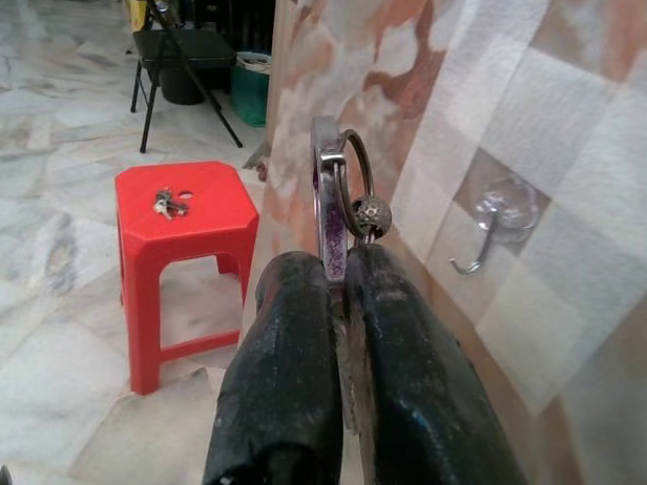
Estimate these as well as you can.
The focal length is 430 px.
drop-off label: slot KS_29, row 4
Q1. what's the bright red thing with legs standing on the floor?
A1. a plastic stool

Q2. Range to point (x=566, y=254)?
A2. 0.112 m.

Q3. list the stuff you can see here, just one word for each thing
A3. stool, keys, hook, chair, ring, gripper, wall, floor

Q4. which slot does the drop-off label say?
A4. slot KS_29

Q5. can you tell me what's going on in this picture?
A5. a dark gripper is holding a glittery purple thing with a metal ring next to a patterned wall, with a red stool holding some keys on the floor nearby.

